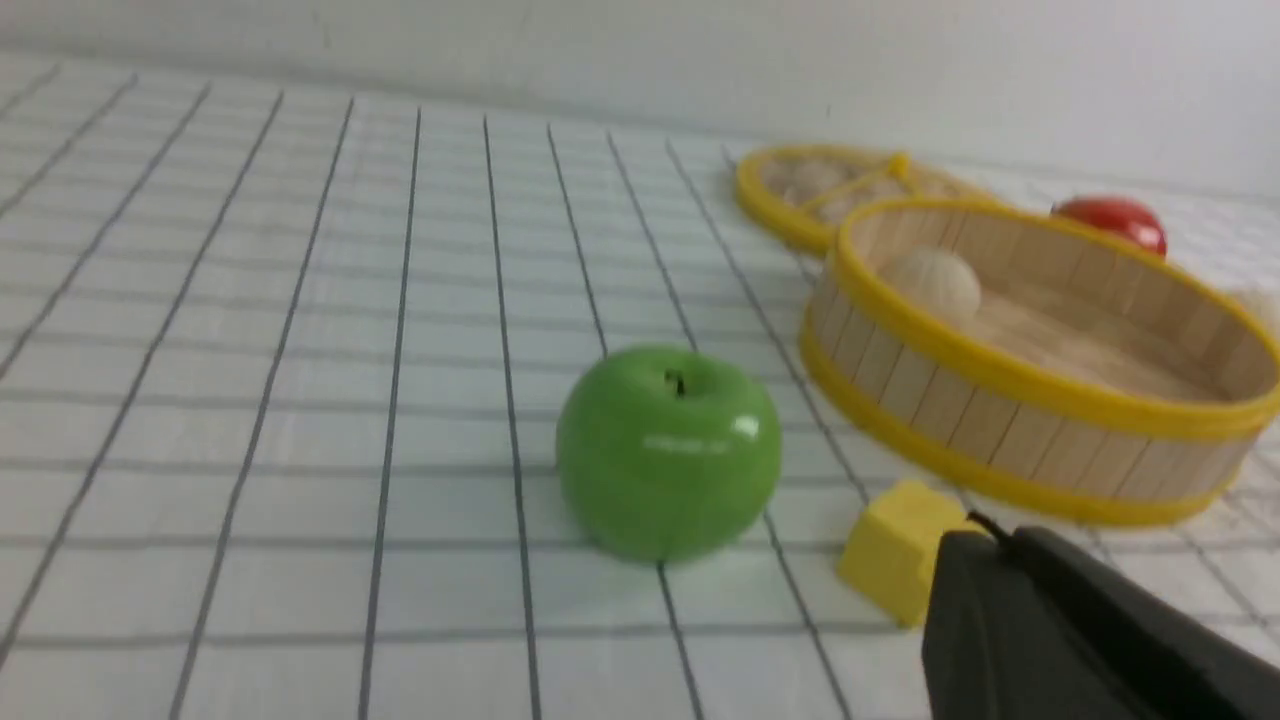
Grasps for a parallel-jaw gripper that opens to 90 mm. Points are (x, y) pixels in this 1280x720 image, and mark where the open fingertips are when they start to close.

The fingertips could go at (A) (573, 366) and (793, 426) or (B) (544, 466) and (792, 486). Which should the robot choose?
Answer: B

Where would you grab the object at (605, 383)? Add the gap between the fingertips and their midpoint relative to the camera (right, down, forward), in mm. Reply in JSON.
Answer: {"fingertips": [[543, 426], [789, 491]], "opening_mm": 90, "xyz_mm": [7, 31, 319]}

